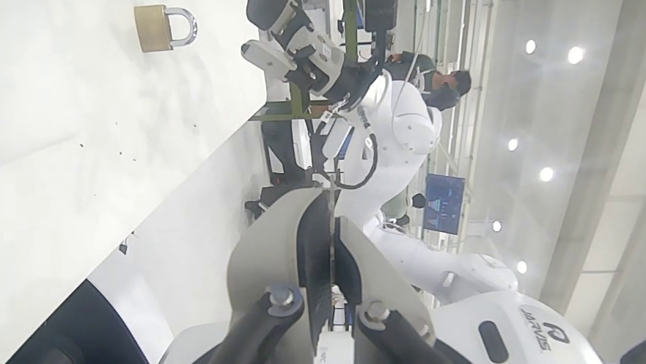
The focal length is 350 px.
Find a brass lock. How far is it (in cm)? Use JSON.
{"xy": [153, 28], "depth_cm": 35.8}
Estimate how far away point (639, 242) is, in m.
4.009
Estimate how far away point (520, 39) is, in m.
4.985
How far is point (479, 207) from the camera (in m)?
6.082
